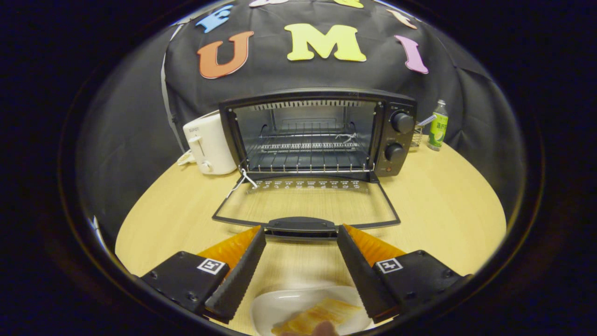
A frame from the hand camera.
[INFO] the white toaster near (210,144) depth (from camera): 27 centimetres
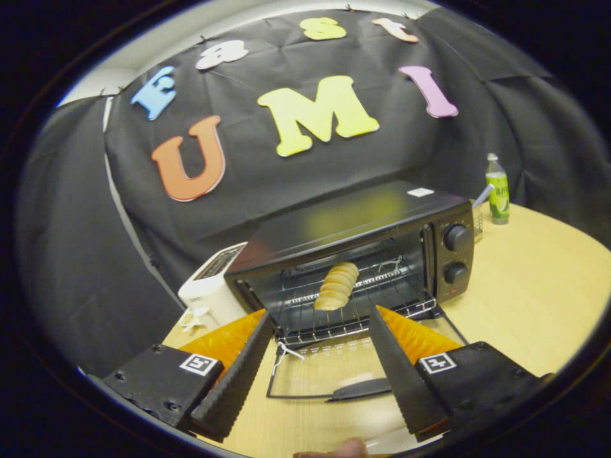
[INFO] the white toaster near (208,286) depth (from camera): 27 centimetres
